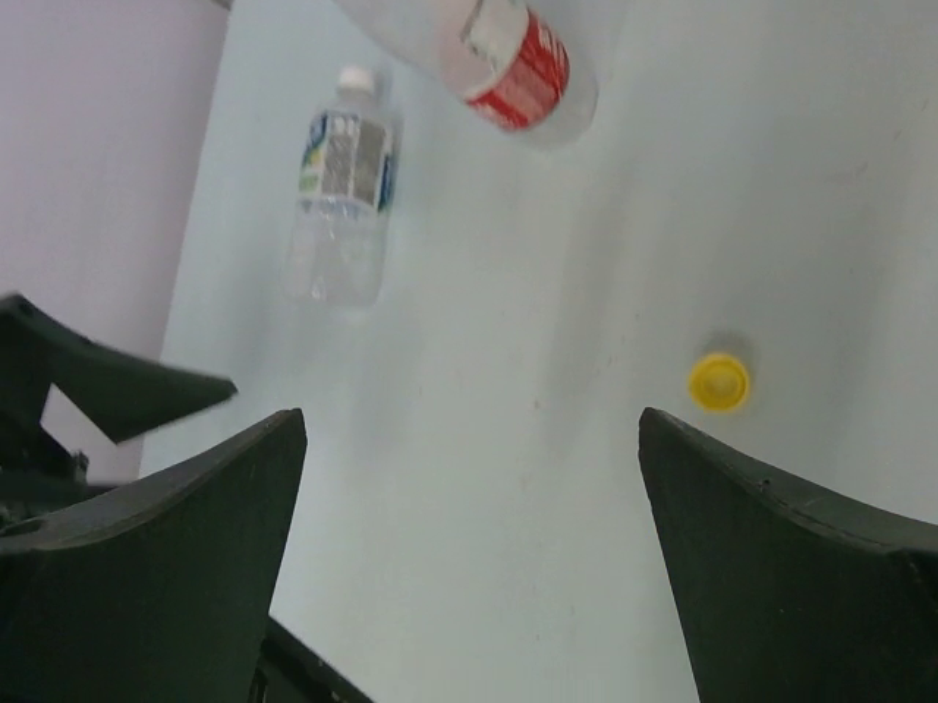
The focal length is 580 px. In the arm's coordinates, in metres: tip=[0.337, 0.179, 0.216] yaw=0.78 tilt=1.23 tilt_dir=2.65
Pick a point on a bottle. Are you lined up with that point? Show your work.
Bottle: at (346, 172)
Spot straight below the gripper: (717, 453)
Offset right in the picture ≈ -0.240 m
Offset up in the picture ≈ 0.227 m
Picture right, in the arm's axes = (cos(yaw), sin(yaw)) = (cos(0.78), sin(0.78)) = (0.711, 0.703)
Picture up, in the arm's axes = (-sin(yaw), cos(yaw)) = (-0.703, 0.711)
Move = offset right * picture right + offset up * picture up = -0.240 * (0.711, 0.703) + 0.227 * (-0.703, 0.711) = (-0.330, -0.007) m
Goal = tip + move = (0.337, 0.179) + (-0.330, -0.007) = (0.007, 0.172) m
Distance to move = sqrt((-0.330)^2 + (-0.007)^2) = 0.330 m
Lined up (within 0.02 m)? 0.330 >= 0.02, so no
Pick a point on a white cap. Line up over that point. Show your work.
White cap: at (353, 79)
Spot straight below the gripper: (717, 453)
Offset right in the picture ≈ -0.244 m
Offset up in the picture ≈ 0.318 m
Picture right, in the arm's axes = (cos(yaw), sin(yaw)) = (cos(0.78), sin(0.78)) = (0.711, 0.703)
Picture up, in the arm's axes = (-sin(yaw), cos(yaw)) = (-0.703, 0.711)
Move = offset right * picture right + offset up * picture up = -0.244 * (0.711, 0.703) + 0.318 * (-0.703, 0.711) = (-0.397, 0.055) m
Goal = tip + move = (0.337, 0.179) + (-0.397, 0.055) = (-0.060, 0.234) m
Distance to move = sqrt((-0.397)^2 + 0.055^2) = 0.401 m
Lined up before the move (within 0.02 m)? 0.401 >= 0.02, so no
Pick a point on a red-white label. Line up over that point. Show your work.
Red-white label: at (529, 88)
Spot straight below the gripper: (717, 453)
Offset right in the picture ≈ -0.058 m
Offset up in the picture ≈ 0.204 m
Picture right, in the arm's axes = (cos(yaw), sin(yaw)) = (cos(0.78), sin(0.78)) = (0.711, 0.703)
Picture up, in the arm's axes = (-sin(yaw), cos(yaw)) = (-0.703, 0.711)
Move = offset right * picture right + offset up * picture up = -0.058 * (0.711, 0.703) + 0.204 * (-0.703, 0.711) = (-0.185, 0.104) m
Goal = tip + move = (0.337, 0.179) + (-0.185, 0.104) = (0.152, 0.283) m
Distance to move = sqrt((-0.185)^2 + 0.104^2) = 0.212 m
Lined up before the move (within 0.02 m)? 0.212 >= 0.02, so no
